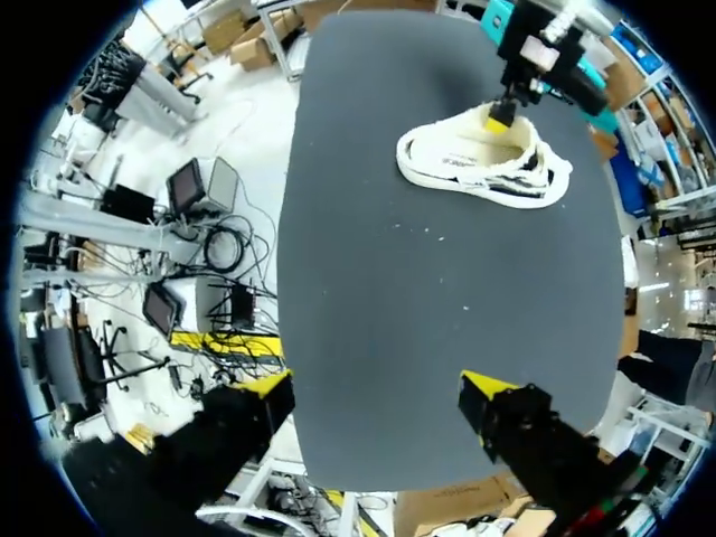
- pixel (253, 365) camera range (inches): 40.8
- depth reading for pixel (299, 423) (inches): 11.7
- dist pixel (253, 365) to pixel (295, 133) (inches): 43.0
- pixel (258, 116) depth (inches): 40.2
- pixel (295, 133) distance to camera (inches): 12.0
